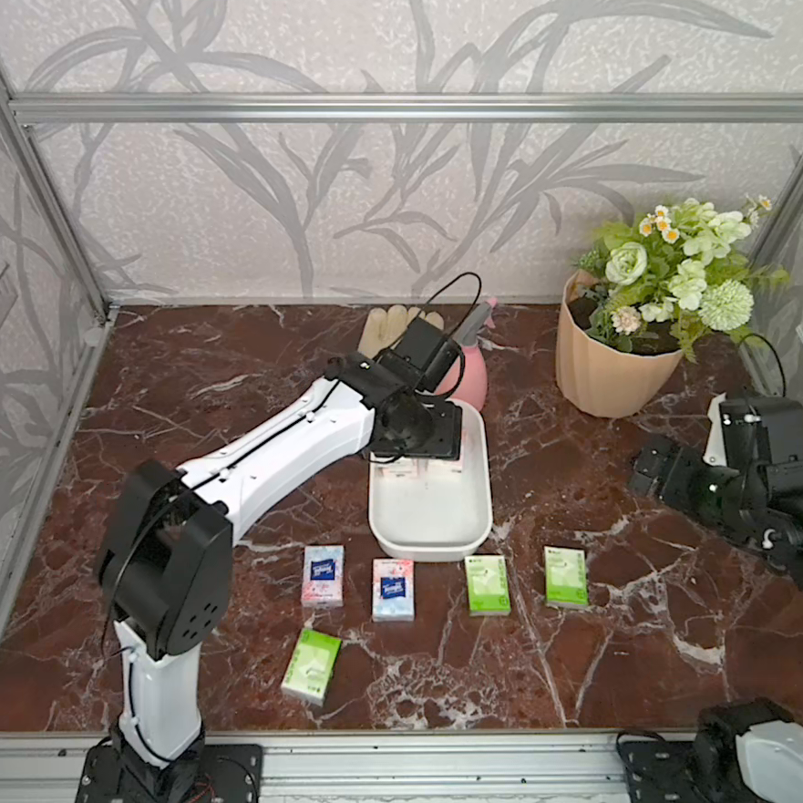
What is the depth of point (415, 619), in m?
0.861
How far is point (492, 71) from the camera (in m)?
0.947
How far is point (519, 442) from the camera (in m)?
1.045
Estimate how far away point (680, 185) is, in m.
1.097
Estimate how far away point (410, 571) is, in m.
0.886
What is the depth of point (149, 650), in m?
0.507
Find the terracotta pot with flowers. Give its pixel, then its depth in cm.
(651, 289), 87.5 cm
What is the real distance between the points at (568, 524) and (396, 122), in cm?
64.1
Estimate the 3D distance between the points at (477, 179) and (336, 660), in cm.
73.7
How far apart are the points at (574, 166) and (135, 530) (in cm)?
86.0
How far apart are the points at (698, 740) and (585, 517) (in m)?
0.329
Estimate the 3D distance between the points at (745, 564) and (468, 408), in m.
0.431
